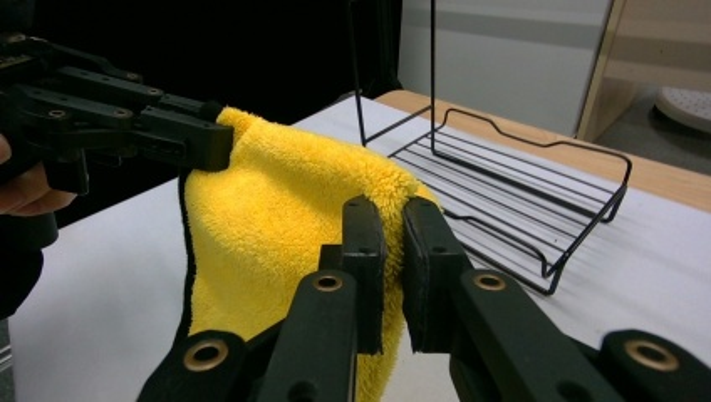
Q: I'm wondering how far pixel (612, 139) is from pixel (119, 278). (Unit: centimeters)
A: roughly 176.4 centimeters
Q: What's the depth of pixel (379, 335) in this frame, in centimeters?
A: The camera is 8.1 centimeters from pixel (379, 335).
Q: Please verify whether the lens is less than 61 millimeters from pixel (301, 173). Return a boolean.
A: false
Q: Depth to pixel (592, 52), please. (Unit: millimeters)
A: About 1207 millimeters.
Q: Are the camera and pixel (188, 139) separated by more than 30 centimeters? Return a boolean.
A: false
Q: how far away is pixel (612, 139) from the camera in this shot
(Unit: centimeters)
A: Maybe 149.8 centimeters.
